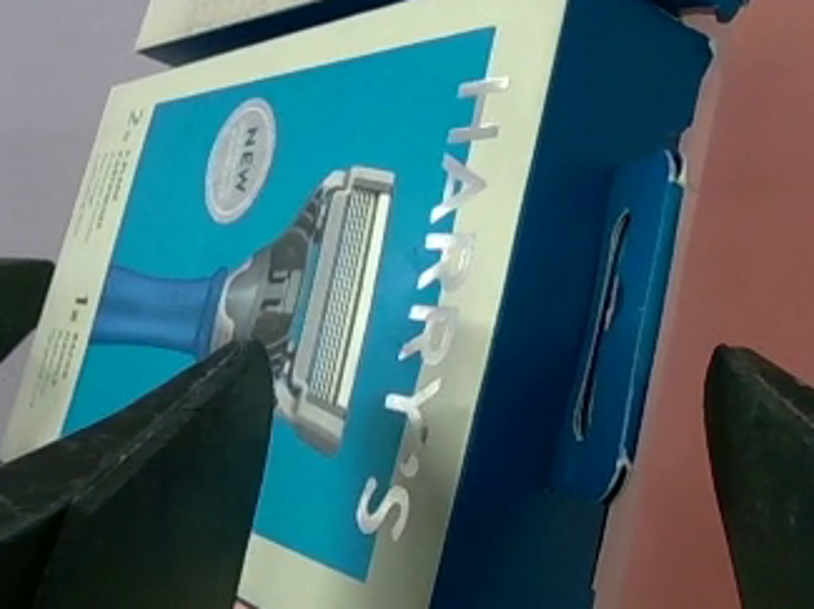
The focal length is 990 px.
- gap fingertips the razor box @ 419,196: 2.8cm.
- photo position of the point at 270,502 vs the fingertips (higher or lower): Lower.
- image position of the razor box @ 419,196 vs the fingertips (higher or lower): Higher.
